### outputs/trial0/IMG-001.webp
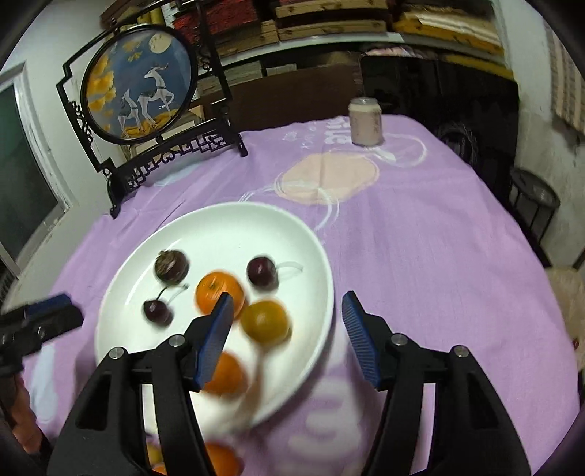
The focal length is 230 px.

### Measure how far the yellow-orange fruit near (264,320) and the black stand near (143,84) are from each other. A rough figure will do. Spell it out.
fifty-five centimetres

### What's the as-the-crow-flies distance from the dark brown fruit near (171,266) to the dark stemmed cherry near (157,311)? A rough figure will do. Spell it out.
six centimetres

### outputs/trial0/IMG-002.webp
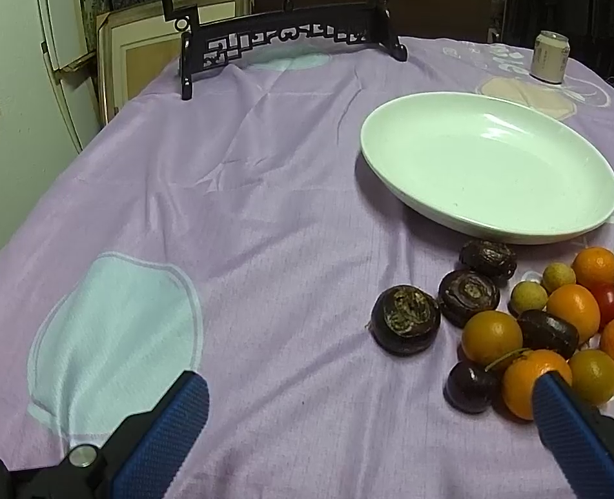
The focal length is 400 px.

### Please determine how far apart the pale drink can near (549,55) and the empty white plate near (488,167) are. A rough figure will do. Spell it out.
thirty-nine centimetres

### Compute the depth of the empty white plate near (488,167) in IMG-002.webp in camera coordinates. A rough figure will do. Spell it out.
thirty-six centimetres

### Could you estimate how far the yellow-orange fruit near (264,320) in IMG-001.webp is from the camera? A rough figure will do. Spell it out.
fifteen centimetres

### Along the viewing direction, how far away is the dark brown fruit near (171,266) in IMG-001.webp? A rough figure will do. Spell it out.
twenty-two centimetres

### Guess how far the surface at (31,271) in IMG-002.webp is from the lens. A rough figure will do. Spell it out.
thirty-one centimetres

